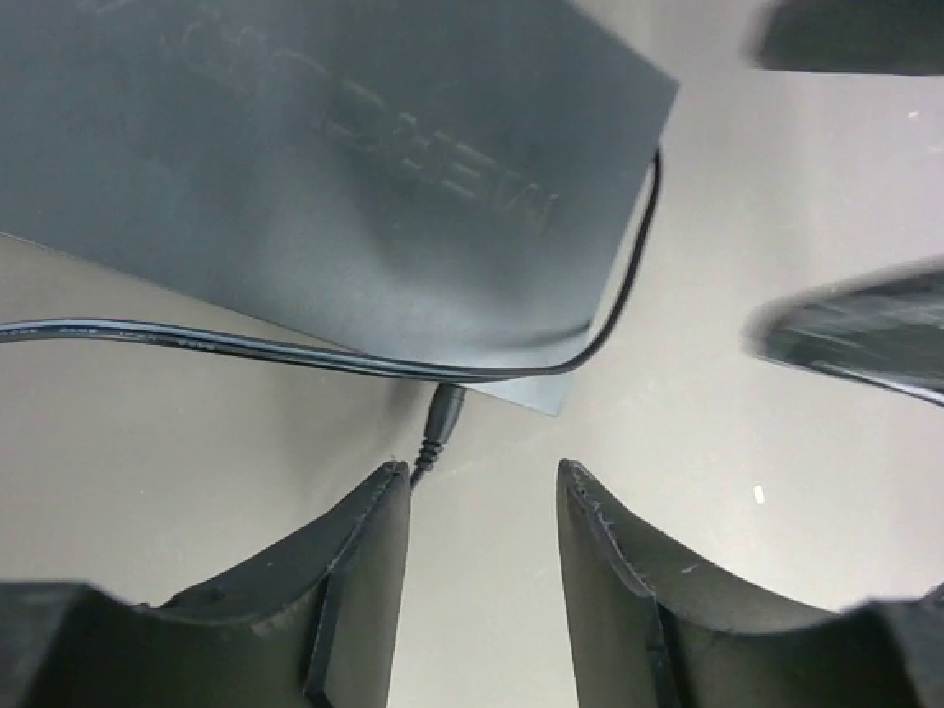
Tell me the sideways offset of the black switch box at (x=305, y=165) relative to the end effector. Approximately 4.5 centimetres to the left.
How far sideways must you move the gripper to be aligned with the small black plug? Should be 1.1 centimetres to the left.
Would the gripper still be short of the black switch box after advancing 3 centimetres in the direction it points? yes
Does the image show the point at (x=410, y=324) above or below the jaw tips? The point at (x=410, y=324) appears above the jaw tips in the image.
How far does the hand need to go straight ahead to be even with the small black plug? Approximately 3.5 centimetres.
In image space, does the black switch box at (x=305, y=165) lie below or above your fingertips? The black switch box at (x=305, y=165) appears above the fingertips in the photo.
